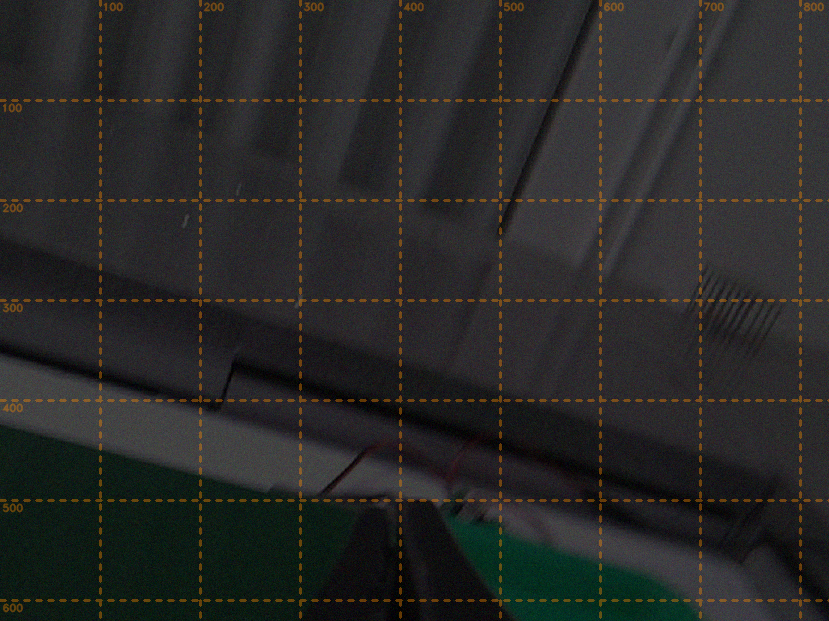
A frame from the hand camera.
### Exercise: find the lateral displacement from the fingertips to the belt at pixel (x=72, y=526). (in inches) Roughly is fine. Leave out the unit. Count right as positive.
-6

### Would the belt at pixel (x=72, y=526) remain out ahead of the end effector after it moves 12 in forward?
No

